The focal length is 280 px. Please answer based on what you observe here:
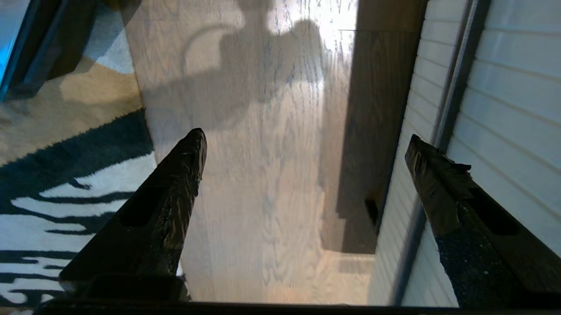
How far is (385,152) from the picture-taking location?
1.804 feet

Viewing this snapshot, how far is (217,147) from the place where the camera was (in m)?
0.562

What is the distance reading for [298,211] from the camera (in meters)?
0.624

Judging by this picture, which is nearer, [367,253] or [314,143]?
[314,143]

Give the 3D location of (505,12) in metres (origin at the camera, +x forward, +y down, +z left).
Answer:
(0.198, -0.105, -0.160)

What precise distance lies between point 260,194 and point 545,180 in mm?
488

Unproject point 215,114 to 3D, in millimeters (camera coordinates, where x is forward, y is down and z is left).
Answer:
(530, -83, 123)

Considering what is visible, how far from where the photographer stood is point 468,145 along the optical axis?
0.777 feet

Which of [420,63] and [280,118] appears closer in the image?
[420,63]

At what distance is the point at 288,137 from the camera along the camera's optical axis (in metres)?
0.544

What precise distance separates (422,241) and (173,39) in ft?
1.566

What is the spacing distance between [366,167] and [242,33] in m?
0.342

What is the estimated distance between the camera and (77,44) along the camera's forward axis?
0.411 metres

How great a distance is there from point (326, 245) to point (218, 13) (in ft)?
1.746

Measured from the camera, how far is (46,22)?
0.841 ft

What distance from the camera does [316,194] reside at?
0.600m

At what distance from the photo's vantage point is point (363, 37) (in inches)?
18.03

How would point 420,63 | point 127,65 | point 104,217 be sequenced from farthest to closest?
point 104,217 > point 127,65 > point 420,63

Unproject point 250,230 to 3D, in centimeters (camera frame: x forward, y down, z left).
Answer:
(65.3, 16.7, 7.2)

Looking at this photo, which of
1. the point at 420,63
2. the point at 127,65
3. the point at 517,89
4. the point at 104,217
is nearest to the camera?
the point at 517,89

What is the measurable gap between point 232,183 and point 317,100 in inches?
9.77

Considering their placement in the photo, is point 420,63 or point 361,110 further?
point 361,110

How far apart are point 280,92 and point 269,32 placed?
10.1cm
